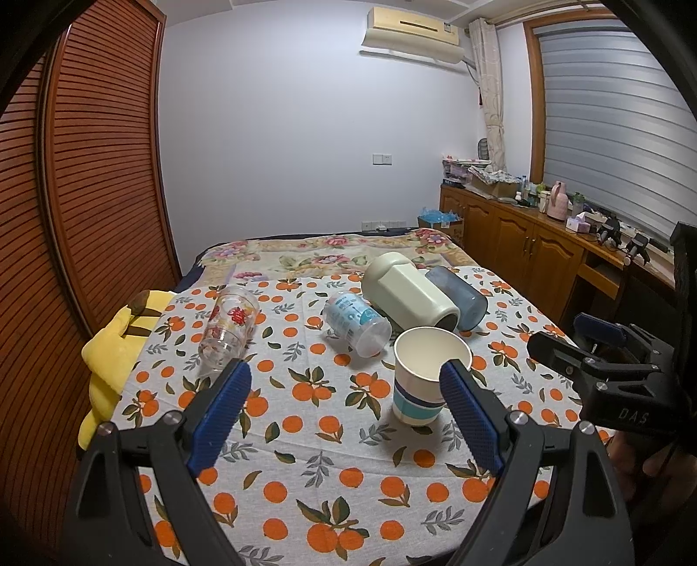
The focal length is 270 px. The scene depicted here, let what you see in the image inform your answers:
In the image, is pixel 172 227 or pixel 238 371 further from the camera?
pixel 172 227

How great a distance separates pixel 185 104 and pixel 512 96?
2675 mm

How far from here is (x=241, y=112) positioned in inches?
64.42

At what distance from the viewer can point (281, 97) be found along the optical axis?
5.414 ft

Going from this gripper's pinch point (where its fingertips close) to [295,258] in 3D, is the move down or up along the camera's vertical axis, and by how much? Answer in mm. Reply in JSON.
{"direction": "up", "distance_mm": 183}

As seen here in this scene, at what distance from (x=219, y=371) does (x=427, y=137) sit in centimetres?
242.8

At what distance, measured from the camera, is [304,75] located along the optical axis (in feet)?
5.211

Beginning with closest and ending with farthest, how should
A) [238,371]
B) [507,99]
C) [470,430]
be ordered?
1. [470,430]
2. [238,371]
3. [507,99]

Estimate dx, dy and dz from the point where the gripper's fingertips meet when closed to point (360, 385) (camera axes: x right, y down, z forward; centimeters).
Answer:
(1.6, 7.4, 15.7)

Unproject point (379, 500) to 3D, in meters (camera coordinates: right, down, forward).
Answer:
(0.028, 0.177, 0.170)

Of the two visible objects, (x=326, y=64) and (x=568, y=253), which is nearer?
(x=568, y=253)

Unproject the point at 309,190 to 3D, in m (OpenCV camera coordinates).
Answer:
(-0.309, -0.810, 2.090)

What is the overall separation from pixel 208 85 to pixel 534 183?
8.745ft

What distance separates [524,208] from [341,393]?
1.844 metres

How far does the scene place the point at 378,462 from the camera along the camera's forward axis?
20.4 cm

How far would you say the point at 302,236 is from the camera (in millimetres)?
1533

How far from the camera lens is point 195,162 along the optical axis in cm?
174.0

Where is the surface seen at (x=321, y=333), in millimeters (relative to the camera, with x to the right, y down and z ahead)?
(-35, 62, 369)

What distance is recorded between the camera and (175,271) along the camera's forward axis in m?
1.177

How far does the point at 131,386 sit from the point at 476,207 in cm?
217.0

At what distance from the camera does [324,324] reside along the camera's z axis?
1.271ft

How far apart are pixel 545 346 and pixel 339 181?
2.190 meters

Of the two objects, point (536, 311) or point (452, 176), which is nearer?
point (536, 311)

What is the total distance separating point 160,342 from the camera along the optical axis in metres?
0.328

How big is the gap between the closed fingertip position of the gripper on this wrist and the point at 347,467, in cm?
14.3

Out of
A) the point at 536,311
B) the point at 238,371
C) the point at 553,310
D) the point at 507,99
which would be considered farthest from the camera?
the point at 507,99

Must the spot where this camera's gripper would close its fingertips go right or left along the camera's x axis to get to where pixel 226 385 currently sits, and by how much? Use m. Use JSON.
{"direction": "left", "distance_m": 0.046}
